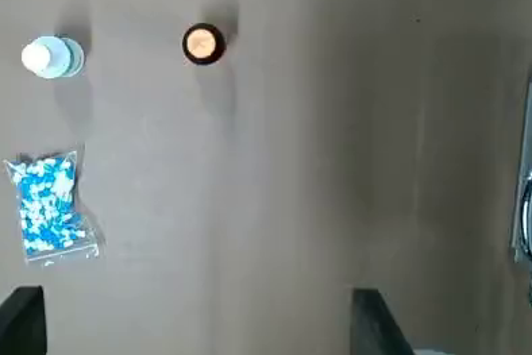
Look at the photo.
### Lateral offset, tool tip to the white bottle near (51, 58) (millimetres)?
About 183 millimetres left, I think.

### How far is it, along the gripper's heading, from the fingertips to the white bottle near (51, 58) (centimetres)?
Roughly 39.8 centimetres.

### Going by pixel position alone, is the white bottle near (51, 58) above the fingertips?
Yes.

